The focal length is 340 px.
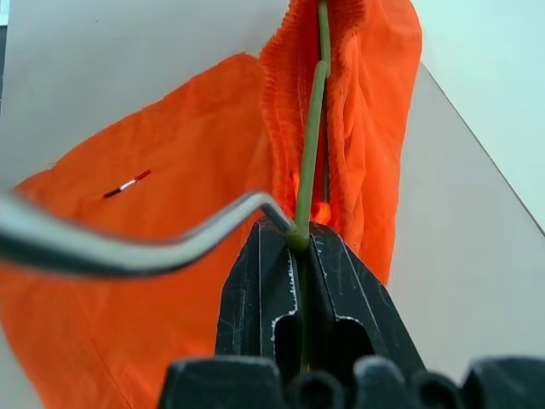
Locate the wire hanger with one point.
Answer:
(309, 144)

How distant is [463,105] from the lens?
1.000 ft

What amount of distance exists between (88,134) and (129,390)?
7.47 inches

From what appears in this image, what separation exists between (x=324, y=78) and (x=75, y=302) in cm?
19.7

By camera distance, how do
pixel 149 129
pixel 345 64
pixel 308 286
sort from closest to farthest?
1. pixel 308 286
2. pixel 345 64
3. pixel 149 129

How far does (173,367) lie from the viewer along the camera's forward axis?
49 millimetres

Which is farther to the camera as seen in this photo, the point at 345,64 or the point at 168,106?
the point at 168,106

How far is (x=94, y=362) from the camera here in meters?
0.19

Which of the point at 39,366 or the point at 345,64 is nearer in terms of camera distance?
the point at 345,64

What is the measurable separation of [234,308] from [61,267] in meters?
0.03

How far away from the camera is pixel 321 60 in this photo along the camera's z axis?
0.13 metres

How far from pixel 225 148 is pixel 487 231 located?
0.661 ft

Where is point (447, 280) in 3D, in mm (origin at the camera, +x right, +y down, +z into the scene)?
(118, 52, 220)

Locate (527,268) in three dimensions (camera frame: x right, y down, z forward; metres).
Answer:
(0.181, 0.046, 0.232)

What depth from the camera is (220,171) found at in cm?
24.4

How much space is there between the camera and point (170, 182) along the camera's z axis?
240mm

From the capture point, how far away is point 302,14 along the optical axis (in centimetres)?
14.2

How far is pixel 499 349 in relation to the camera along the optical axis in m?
0.20
